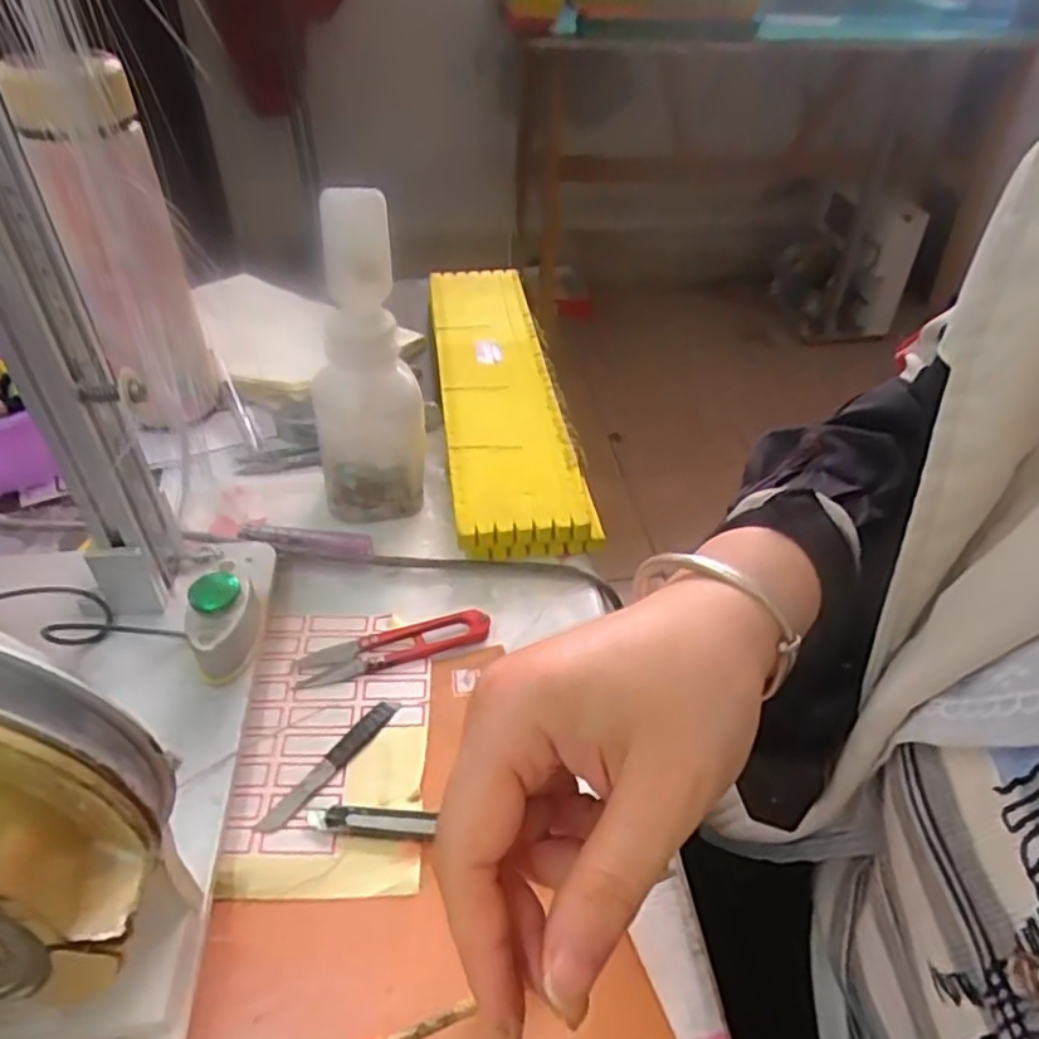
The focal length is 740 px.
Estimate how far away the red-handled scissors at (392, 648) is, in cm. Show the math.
Opposite edges: (298, 672), (490, 619)
Real size parallel to the image plane ≈ 10.3 cm
Size in pixels = √((490 - 298)² + (672 - 619)²) = 199 px
Distance from the camera = focal length · real size / size in pixels = 740 · 10.3 / 199 = 38.3 cm
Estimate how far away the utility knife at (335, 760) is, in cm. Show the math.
Opposite edges: (393, 703), (262, 833)
Real size parallel to the image plane ≈ 8.4 cm
Size in pixels = √((393 - 262)² + (833 - 703)²) = 185 px
Distance from the camera = focal length · real size / size in pixels = 740 · 8.4 / 185 = 33.6 cm
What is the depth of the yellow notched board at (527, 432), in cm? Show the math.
Opposite edges: (494, 270), (532, 557)
Real size parallel to the image plane ≈ 21.3 cm
Size in pixels = √((532 - 494)² + (557 - 270)²) = 290 px
Distance from the camera = focal length · real size / size in pixels = 740 · 21.3 / 290 = 54.4 cm
